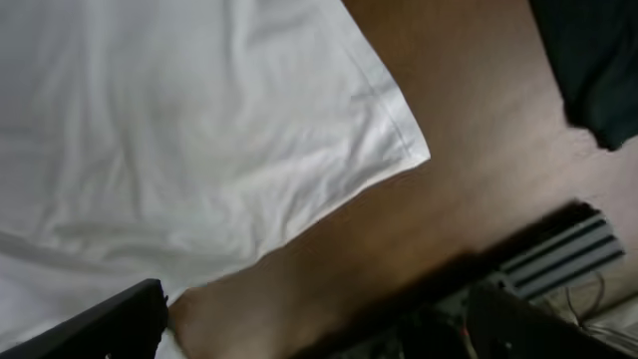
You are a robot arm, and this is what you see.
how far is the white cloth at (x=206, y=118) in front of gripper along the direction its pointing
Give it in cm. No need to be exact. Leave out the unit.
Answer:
24
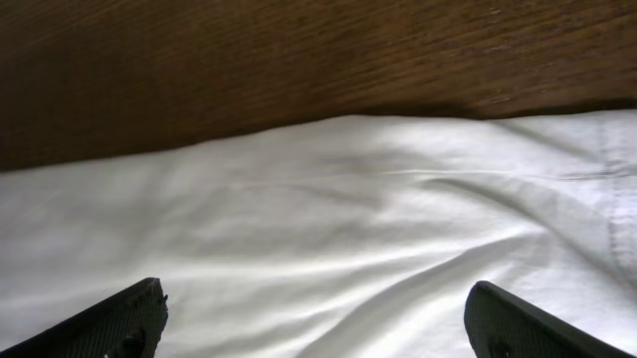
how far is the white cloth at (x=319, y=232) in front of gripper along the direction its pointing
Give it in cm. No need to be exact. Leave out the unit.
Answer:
5
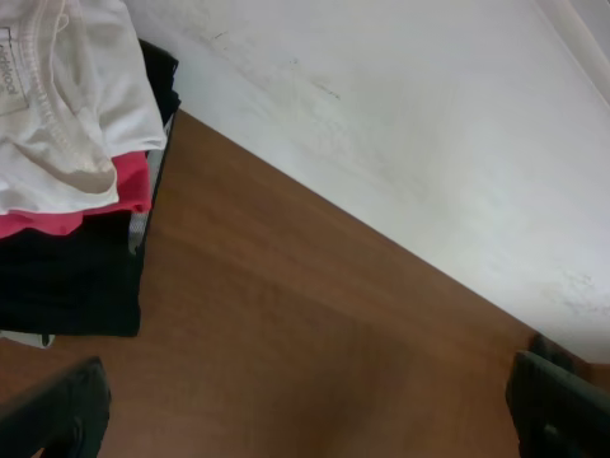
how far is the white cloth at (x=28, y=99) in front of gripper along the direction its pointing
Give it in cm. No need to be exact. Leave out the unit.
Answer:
22
